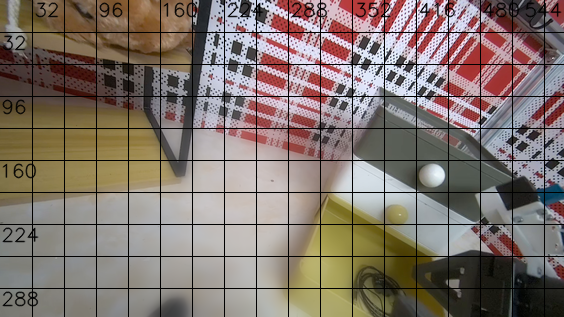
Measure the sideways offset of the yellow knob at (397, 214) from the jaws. 15.5 centimeters to the right.
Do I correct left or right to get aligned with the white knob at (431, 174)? Right.
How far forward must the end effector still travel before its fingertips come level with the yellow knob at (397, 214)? 20.5 centimeters.
